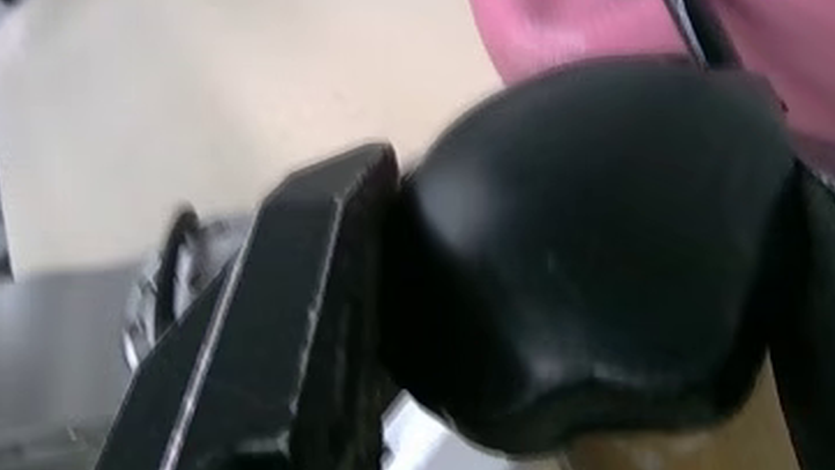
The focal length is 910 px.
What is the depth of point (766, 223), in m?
0.077
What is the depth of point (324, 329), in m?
0.065
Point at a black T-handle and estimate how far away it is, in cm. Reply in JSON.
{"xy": [593, 244], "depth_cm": 7.3}
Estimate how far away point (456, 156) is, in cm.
8.5
